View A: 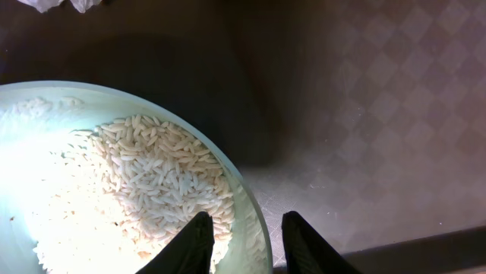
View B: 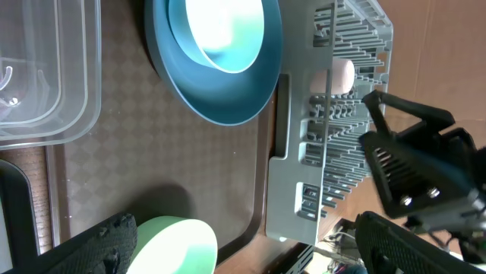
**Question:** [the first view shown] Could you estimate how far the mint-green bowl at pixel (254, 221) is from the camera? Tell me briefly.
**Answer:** The mint-green bowl at pixel (254, 221) sits about 9.8 centimeters away.

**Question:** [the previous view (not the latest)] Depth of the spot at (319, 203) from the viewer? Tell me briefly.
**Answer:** Around 12.6 centimeters.

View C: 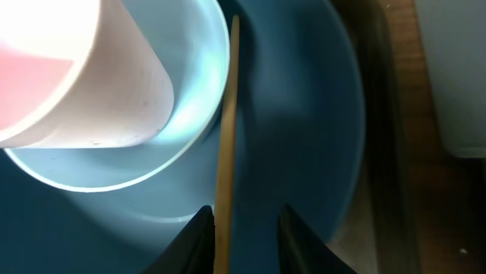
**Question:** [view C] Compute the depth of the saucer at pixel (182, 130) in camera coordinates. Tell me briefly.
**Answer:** Roughly 14.7 centimeters from the viewpoint.

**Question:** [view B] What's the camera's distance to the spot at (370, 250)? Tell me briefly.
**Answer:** Roughly 8.6 centimeters from the viewpoint.

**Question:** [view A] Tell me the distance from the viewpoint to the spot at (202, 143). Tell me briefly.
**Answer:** 10.4 centimeters or so.

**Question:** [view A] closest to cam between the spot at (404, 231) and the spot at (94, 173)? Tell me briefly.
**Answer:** The spot at (94, 173) sits closer.

